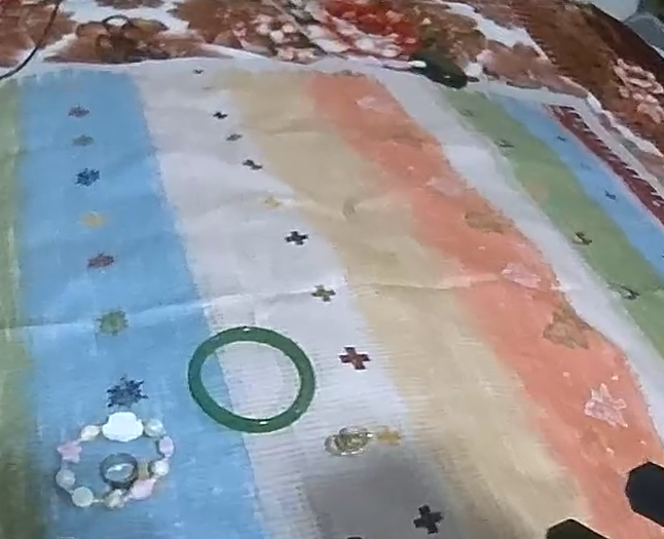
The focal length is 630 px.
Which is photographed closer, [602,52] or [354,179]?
[354,179]

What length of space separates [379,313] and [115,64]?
468 mm

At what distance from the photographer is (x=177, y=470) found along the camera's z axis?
0.308 meters

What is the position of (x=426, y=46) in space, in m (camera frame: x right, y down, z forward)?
(0.149, -0.335, 0.901)

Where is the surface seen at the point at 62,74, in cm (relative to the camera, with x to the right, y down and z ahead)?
(-28.6, -23.1, 63.9)

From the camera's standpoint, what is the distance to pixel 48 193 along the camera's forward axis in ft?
1.529

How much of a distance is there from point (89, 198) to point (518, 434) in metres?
0.358

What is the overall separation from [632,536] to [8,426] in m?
0.382

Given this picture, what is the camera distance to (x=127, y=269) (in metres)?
0.416

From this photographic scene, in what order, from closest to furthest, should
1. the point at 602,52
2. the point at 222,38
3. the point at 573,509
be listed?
the point at 573,509, the point at 222,38, the point at 602,52

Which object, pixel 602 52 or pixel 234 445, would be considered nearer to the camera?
pixel 234 445

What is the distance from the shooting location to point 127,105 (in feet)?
1.979

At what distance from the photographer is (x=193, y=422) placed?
33.3 centimetres

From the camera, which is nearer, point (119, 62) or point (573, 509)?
point (573, 509)

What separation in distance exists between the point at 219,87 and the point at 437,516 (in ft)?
1.710

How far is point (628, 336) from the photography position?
50.8 cm

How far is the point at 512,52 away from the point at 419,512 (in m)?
0.853

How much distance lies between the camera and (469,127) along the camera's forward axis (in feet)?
2.431

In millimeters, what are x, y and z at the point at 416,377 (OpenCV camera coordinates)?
(55, 67, 397)

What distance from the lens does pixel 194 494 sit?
29.9 centimetres

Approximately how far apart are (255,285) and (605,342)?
28.8cm

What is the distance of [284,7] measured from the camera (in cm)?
86.6

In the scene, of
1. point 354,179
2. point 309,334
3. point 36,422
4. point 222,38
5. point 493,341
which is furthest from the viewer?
point 222,38
